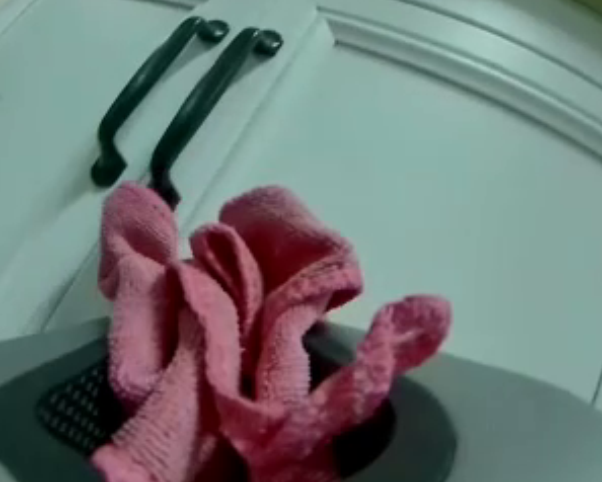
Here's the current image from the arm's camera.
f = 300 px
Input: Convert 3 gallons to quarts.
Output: 12 quarts
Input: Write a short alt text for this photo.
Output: A gripper holds a crumpled pink cloth in front of pale cabinet doors with dark handles.
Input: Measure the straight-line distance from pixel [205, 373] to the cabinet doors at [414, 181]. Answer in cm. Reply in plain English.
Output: The distance is about 11.3 cm.
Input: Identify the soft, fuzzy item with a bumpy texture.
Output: It is a pink cloth that looks like a small towel or rag.
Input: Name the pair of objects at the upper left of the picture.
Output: They are two dark, curved door handles.
